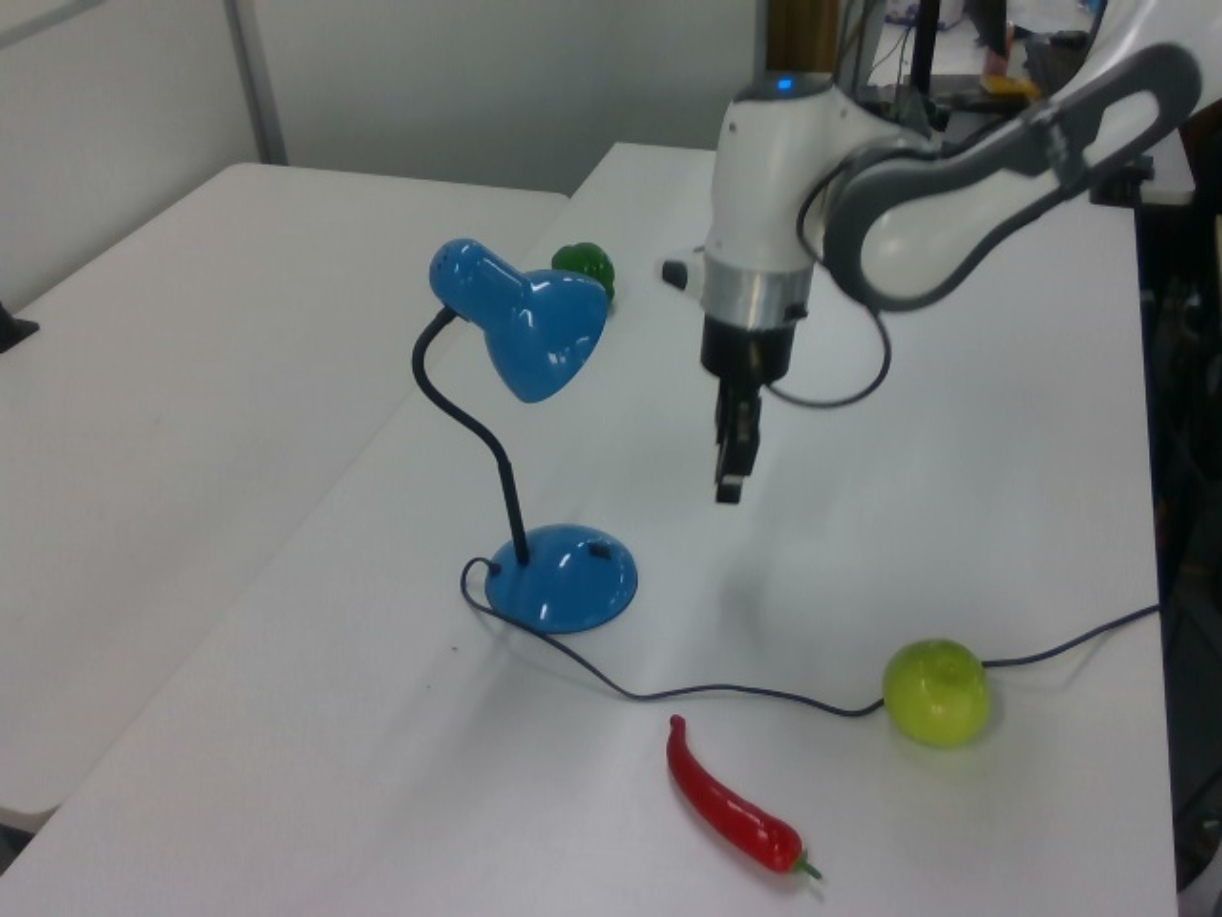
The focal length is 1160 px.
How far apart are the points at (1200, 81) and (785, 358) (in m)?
0.34
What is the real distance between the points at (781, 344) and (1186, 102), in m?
0.33
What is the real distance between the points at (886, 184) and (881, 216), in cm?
2.2
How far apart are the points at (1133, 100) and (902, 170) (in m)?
0.15
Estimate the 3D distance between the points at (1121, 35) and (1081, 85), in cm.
4.3
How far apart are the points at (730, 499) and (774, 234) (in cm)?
25.0
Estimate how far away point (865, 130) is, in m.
0.84
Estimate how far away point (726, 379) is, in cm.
94.0
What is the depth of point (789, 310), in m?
0.90
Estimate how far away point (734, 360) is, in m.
0.93
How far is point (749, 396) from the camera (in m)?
0.94
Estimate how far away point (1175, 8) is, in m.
0.74
